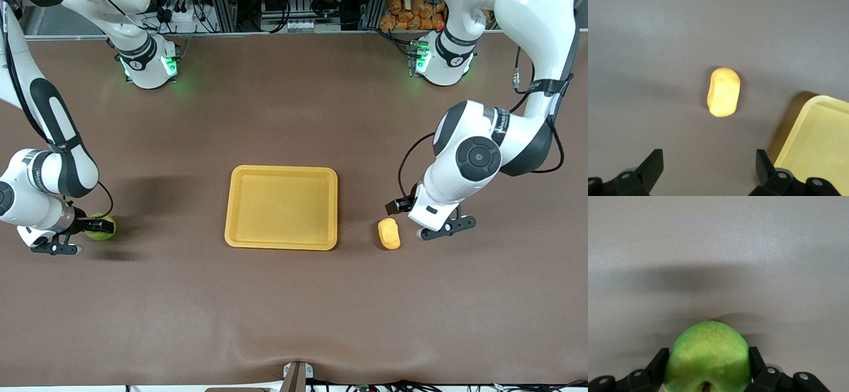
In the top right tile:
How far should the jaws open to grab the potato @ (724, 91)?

6.0cm

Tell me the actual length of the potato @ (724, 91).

9.5cm

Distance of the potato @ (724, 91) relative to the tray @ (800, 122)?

17.4cm

